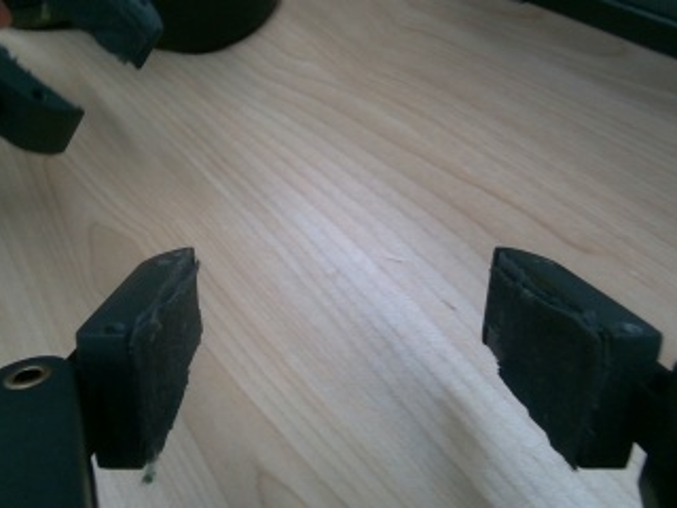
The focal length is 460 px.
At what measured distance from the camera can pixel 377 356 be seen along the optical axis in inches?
5.95

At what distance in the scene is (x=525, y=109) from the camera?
0.197 metres

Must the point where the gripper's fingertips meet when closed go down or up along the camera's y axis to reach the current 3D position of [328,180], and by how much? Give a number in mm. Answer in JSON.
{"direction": "up", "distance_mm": 36}

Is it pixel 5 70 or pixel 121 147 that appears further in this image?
pixel 121 147

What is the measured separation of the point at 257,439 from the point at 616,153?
166mm

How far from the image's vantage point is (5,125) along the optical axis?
121 millimetres

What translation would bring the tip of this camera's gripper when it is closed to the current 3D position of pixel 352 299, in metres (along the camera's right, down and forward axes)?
(0.004, 0.009, 0.050)

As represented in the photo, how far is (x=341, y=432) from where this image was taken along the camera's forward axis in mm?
141

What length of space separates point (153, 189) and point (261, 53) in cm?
9.5

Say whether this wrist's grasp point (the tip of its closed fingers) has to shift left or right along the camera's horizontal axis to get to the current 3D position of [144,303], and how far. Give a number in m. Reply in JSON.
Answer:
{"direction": "left", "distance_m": 0.030}

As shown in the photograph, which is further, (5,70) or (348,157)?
(348,157)

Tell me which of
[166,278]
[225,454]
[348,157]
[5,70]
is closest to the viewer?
[166,278]

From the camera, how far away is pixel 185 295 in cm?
7.8

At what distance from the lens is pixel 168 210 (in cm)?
19.3

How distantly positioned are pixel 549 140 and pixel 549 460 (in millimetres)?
119

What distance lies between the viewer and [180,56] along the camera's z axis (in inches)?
9.71

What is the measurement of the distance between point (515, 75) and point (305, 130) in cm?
9.5

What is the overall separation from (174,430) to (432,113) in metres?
0.161

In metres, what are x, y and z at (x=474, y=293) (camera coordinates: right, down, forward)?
(0.046, 0.013, 0.158)

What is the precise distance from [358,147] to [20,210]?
6.27 inches

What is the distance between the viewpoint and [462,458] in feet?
0.439

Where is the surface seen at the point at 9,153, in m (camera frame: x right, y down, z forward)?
(-0.170, -0.052, 0.225)

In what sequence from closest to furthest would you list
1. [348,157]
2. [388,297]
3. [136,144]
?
[388,297] → [348,157] → [136,144]

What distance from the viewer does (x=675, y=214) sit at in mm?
165

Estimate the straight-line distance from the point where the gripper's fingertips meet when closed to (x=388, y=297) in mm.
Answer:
52

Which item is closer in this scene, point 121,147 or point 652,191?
point 652,191

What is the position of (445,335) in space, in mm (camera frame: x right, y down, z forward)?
(34, 27, 152)
